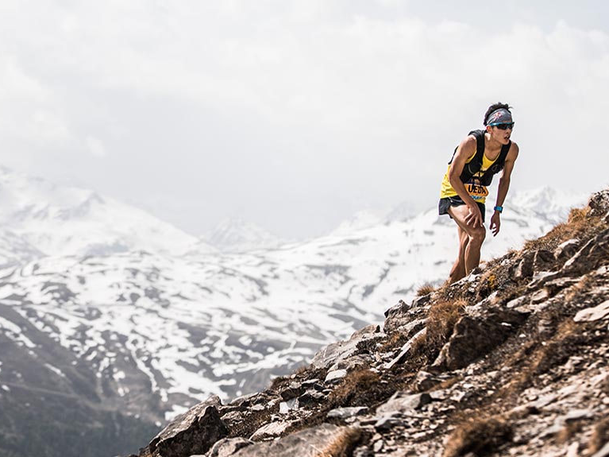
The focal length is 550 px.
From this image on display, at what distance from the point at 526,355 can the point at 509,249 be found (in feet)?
22.9

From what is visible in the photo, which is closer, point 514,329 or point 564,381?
point 564,381

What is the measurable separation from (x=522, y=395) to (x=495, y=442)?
1.20 meters

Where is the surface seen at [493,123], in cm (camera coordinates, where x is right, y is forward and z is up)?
(438, 1284, 243)

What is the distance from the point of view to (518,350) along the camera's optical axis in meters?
8.72

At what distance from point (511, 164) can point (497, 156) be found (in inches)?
24.8

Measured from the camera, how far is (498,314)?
32.1 feet

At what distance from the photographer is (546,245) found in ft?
42.3

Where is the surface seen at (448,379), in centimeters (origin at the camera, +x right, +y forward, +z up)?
(235, 906, -247)

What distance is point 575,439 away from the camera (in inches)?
235

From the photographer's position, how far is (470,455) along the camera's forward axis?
652 cm

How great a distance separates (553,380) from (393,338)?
6769 millimetres

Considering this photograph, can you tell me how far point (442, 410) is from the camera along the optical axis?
8.12 meters

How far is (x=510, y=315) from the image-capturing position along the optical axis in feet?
31.8

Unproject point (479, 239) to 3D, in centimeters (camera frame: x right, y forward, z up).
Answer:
(452, 1427, -29)

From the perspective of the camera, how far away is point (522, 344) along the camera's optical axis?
28.9 ft

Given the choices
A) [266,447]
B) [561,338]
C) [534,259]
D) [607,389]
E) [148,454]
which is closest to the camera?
[607,389]

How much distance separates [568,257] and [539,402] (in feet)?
17.1

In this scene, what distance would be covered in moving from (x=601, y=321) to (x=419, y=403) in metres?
2.91

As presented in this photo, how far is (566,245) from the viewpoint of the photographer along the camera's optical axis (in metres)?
11.6

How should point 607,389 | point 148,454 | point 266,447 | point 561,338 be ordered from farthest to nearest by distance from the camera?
point 148,454 > point 266,447 > point 561,338 > point 607,389

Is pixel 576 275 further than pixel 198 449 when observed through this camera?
No

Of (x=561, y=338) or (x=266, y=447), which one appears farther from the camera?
(x=266, y=447)
